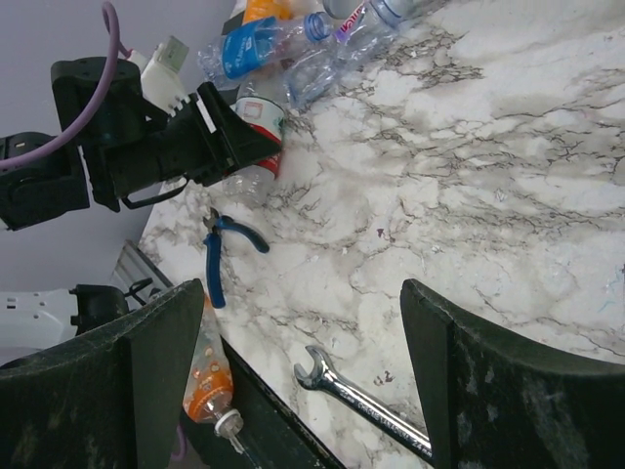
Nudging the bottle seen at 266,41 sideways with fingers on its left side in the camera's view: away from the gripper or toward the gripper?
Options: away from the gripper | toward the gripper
toward the gripper
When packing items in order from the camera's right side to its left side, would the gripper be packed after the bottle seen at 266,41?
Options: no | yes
no
